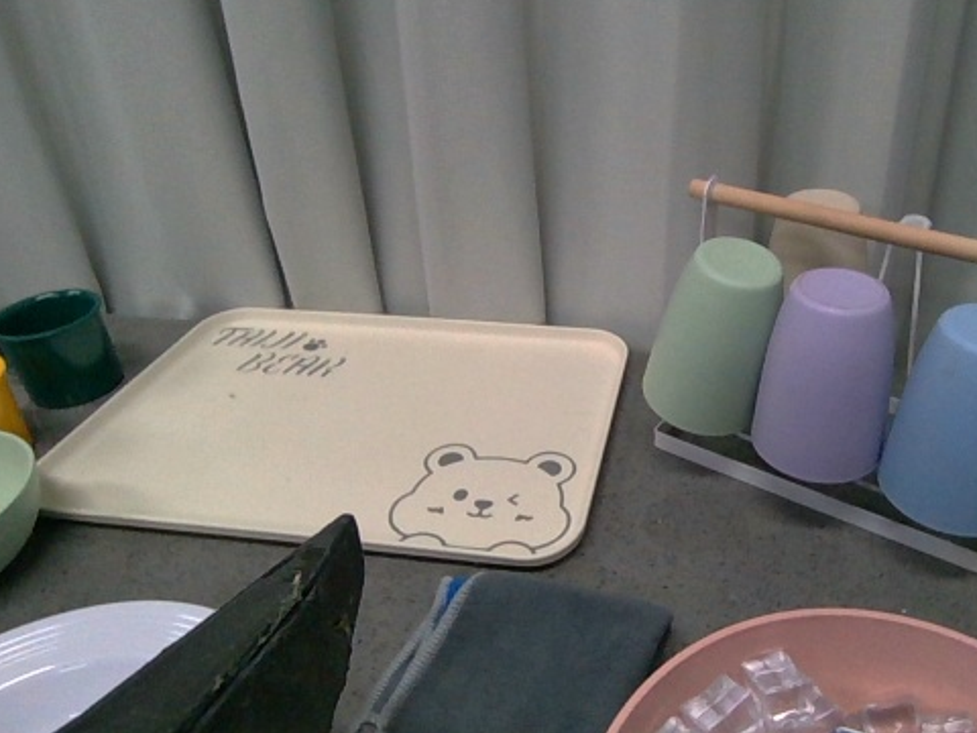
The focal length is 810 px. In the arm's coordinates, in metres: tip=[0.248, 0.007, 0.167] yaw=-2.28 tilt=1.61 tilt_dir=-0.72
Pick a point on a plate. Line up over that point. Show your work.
Plate: pixel (43, 670)
Going straight down, the gripper lands: below the picture
Error right in the picture ~ -0.293 m
Error up in the picture ~ 0.198 m
Picture right, in the arm's axes = (cos(yaw), sin(yaw)) = (cos(-2.28), sin(-2.28)) = (-0.651, -0.759)
Picture up, in the arm's axes = (-sin(yaw), cos(yaw)) = (0.759, -0.651)
Move = error right * picture right + error up * picture up = -0.293 * (-0.651, -0.759) + 0.198 * (0.759, -0.651) = (0.341, 0.093) m
Target = tip + move = (0.248, 0.007) + (0.341, 0.093) = (0.589, 0.100) m
Length of the move = sqrt(0.341**2 + 0.093**2) = 0.353 m
Already lined up (within 0.02 m)? 0.353 >= 0.02, so no
